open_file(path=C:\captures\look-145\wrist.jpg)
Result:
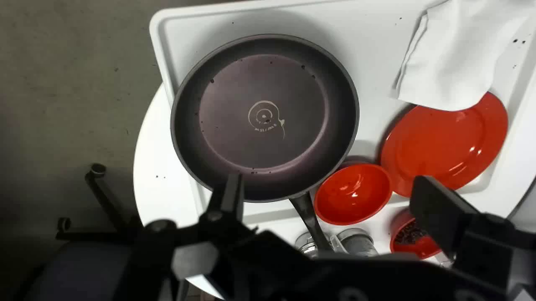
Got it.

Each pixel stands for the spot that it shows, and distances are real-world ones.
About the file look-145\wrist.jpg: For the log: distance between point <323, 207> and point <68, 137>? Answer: 1.211 m
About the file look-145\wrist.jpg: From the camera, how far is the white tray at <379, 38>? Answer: 0.514 m
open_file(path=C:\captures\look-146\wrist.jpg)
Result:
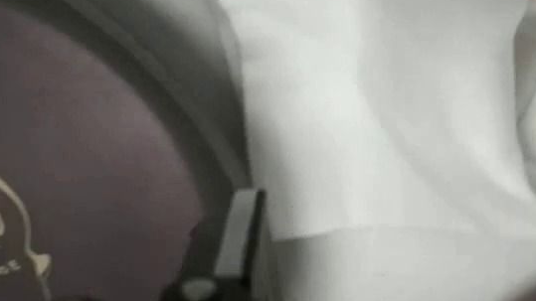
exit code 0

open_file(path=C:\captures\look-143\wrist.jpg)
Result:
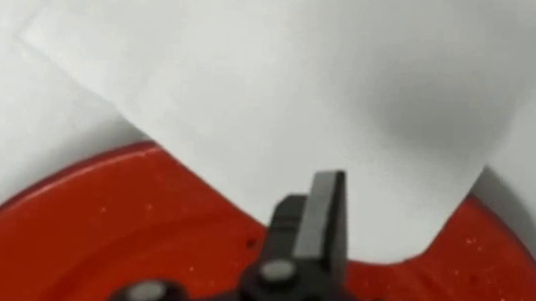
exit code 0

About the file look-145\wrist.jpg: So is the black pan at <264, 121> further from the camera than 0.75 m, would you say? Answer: Nope
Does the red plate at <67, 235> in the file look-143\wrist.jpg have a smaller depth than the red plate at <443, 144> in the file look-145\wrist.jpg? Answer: Yep
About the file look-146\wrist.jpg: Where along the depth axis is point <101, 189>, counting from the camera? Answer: 0.343 m
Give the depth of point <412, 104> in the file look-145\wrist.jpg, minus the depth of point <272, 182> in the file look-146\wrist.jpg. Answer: 0.258 m
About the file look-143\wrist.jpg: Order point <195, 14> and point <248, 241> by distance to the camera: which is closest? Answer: Point <195, 14>
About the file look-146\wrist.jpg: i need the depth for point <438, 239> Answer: 0.330 m
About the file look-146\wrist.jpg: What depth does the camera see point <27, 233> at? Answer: 0.360 m
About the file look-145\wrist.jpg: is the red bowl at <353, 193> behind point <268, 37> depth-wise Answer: Yep
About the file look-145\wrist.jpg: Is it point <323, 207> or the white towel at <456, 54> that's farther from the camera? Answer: Point <323, 207>
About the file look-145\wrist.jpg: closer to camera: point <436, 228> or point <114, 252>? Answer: Point <436, 228>
